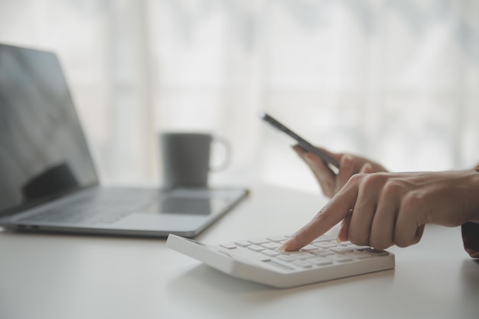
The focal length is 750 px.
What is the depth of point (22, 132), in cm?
86.1
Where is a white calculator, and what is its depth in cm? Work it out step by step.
Location: (285, 262)
Endpoints: (166, 244), (394, 264)
Apparent size = sqrt((394 - 166)**2 + (264 - 244)**2) = 229 px
Real size ~ 18.6 cm
Distance from the camera = focal length * real size / apparent size = 750 * 18.6 / 229 = 60.9 cm
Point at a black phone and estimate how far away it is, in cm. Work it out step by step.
Location: (303, 142)
Endpoints: (261, 113), (338, 167)
Apparent size = sqrt((338 - 261)**2 + (167 - 113)**2) = 94 px
Real size ~ 10.0 cm
Distance from the camera = focal length * real size / apparent size = 750 * 10.0 / 94 = 79.8 cm
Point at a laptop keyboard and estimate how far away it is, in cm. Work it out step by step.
Location: (93, 206)
Endpoints: (20, 220), (158, 194)
Apparent size = sqrt((158 - 20)**2 + (220 - 194)**2) = 140 px
Real size ~ 15.7 cm
Distance from the camera = focal length * real size / apparent size = 750 * 15.7 / 140 = 84.1 cm
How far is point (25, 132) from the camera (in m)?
0.866
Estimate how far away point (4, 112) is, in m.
0.836
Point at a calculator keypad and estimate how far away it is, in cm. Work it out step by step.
Location: (305, 254)
Endpoints: (219, 245), (388, 254)
Apparent size = sqrt((388 - 219)**2 + (254 - 245)**2) = 169 px
Real size ~ 14.1 cm
Distance from the camera = focal length * real size / apparent size = 750 * 14.1 / 169 = 62.6 cm
